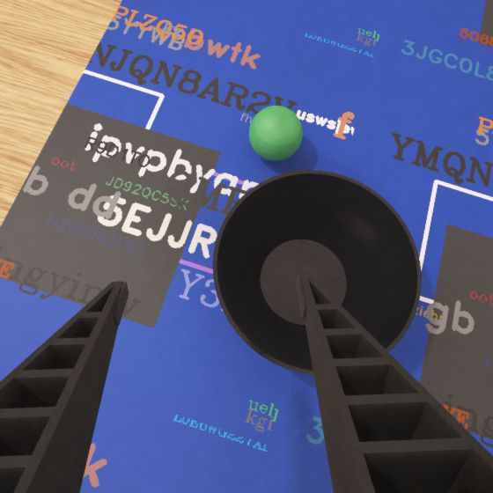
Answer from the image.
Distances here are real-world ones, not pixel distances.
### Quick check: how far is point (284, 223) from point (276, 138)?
6 cm

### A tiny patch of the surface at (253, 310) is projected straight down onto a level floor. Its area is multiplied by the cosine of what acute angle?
52°

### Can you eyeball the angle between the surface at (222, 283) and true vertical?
26°

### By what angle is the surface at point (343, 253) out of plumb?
41°

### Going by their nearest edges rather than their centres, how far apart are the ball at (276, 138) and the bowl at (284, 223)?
4 cm

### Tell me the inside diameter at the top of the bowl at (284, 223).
12 cm

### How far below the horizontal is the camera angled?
73°

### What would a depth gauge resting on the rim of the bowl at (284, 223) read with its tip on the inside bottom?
4 cm

